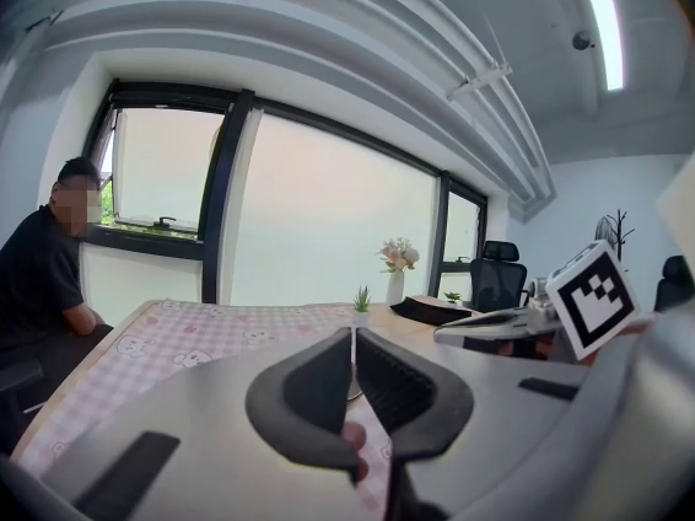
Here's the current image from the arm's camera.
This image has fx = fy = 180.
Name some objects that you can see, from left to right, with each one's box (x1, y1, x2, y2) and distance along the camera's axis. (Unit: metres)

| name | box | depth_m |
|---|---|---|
| small green potted plant | [354, 286, 371, 327] | 0.645 |
| white flower vase | [387, 270, 405, 306] | 0.820 |
| black tray | [390, 297, 473, 326] | 0.798 |
| black office chair | [470, 241, 527, 312] | 1.377 |

